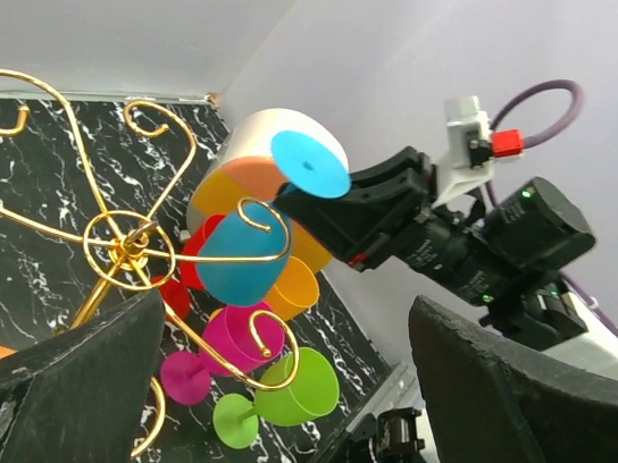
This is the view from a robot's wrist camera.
**Question:** Given 140 cm, is the point at (550, 101) nearer the camera than that?
[1] Yes [2] No
**Answer:** [1] Yes

**Question:** Which object has the greater depth, the point at (43, 100) or the point at (420, 247)?
[1] the point at (420, 247) [2] the point at (43, 100)
**Answer:** [2] the point at (43, 100)

**Question:** How much distance separates the camera from the point at (255, 232)?
[1] 261 cm [2] 136 cm [3] 37 cm [4] 71 cm
**Answer:** [3] 37 cm

